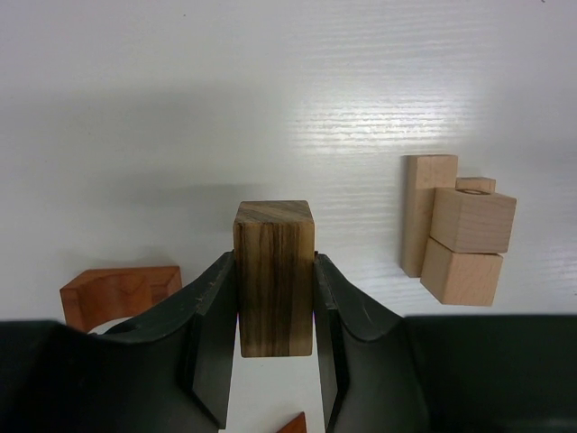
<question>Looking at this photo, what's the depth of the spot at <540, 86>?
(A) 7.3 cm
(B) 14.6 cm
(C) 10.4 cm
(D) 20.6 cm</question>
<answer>D</answer>
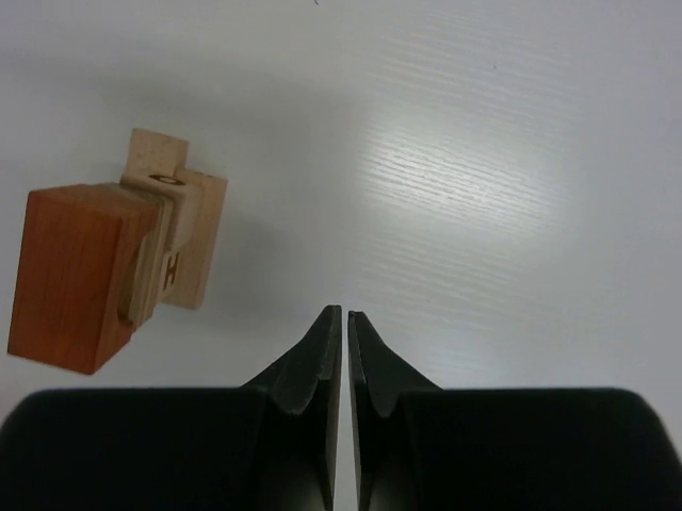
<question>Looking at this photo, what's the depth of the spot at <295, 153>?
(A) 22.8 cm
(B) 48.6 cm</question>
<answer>A</answer>
